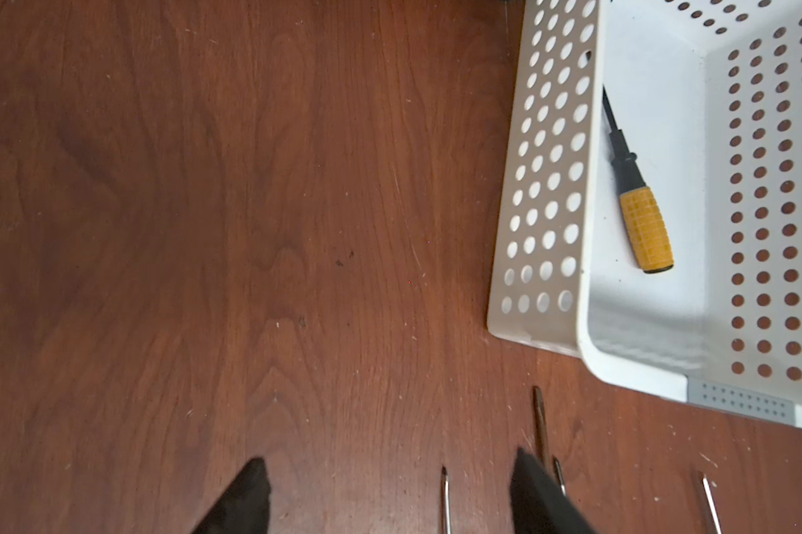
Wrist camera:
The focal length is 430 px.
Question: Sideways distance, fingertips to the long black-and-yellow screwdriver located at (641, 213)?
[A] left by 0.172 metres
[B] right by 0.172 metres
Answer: B

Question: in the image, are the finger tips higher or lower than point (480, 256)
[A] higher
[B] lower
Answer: B

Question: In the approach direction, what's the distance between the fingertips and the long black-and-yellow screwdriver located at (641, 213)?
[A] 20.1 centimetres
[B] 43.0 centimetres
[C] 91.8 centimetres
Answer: A

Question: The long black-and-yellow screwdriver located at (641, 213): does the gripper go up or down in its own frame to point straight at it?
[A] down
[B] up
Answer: A

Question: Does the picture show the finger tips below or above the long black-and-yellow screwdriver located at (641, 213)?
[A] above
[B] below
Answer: B

